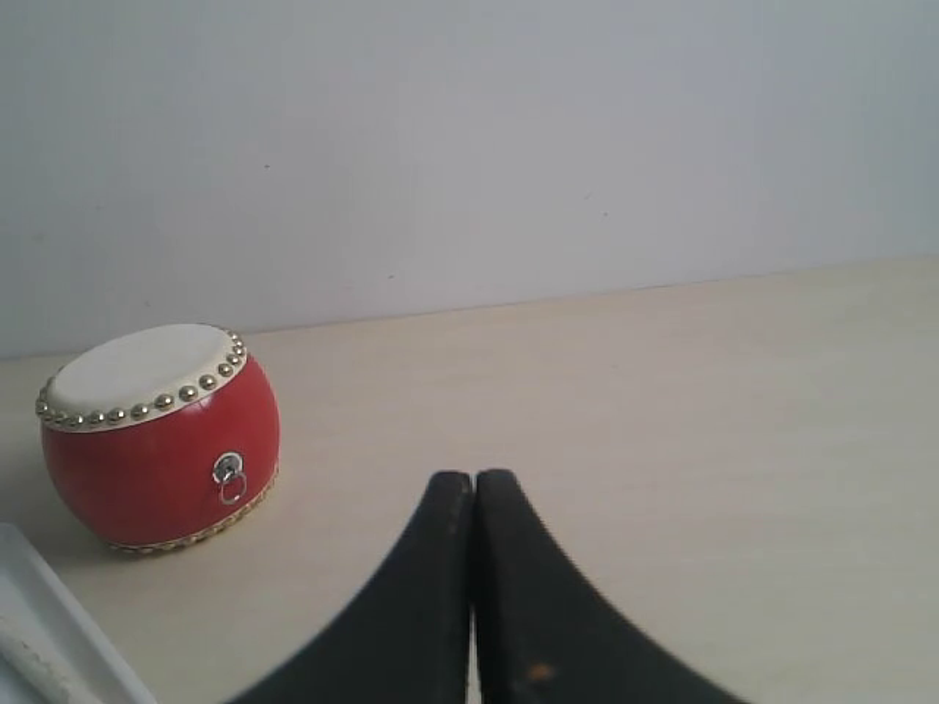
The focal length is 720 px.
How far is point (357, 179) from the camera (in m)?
0.667
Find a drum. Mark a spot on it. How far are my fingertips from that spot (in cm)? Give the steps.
Where the fingertips would meet: pixel (477, 526), depth ~ 12.0 cm
Drum: pixel (162, 421), depth ~ 41.2 cm
Ahead = object depth - fingertip depth = 41.2 - 12.0 = 29.2 cm
Right of the fingertips ~ -17.5 cm
Down from the fingertips ~ 2.2 cm
Distance = sqrt(ahead**2 + right**2 + down**2) = sqrt(29.2**2 + (-17.5)**2 + 2.2**2) = 34.1 cm
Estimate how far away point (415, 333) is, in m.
0.662
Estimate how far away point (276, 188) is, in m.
0.673
